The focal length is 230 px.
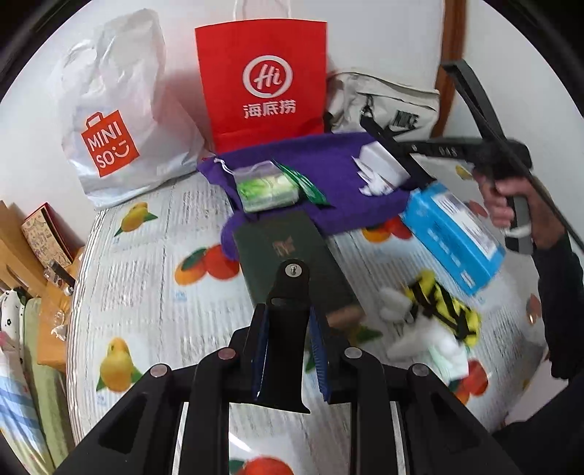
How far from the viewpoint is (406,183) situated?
1.037 feet

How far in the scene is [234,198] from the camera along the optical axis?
0.919 ft

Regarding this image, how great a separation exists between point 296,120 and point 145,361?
1.504 ft

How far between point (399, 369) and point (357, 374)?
21 mm

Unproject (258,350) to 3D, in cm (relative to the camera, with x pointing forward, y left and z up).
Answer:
(8.4, 1.2, -3.9)

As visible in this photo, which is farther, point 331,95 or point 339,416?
point 331,95

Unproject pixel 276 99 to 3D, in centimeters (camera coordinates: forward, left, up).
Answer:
(34.0, 2.2, 28.3)

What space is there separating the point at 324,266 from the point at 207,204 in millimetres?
224

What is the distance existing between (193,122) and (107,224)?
0.803 feet

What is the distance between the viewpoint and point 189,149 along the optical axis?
341mm

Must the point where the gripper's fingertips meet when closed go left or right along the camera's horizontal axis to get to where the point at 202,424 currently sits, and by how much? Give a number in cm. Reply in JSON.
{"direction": "left", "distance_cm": 2.4}

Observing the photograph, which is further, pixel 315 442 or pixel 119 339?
pixel 119 339

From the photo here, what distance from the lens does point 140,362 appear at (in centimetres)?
18.0

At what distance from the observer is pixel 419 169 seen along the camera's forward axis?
0.827 feet

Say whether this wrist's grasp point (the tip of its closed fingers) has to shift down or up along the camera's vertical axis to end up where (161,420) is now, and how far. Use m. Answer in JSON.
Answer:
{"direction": "down", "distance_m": 0.018}

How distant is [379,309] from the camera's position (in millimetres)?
227

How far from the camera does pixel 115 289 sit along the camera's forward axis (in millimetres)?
231

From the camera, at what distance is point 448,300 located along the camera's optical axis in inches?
8.03

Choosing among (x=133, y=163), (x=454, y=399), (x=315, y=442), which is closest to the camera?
(x=454, y=399)

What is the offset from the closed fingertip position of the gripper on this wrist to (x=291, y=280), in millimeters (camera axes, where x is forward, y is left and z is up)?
(-5, -2, 20)

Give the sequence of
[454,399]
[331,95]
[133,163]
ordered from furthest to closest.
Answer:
[331,95] → [133,163] → [454,399]

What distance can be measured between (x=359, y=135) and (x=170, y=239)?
0.41m

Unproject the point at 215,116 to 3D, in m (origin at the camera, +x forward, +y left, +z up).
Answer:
(0.340, 0.133, 0.252)

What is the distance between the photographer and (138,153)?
26.0 cm

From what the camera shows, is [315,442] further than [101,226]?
No

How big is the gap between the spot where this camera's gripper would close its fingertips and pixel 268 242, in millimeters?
84

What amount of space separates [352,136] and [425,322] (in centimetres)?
38.7
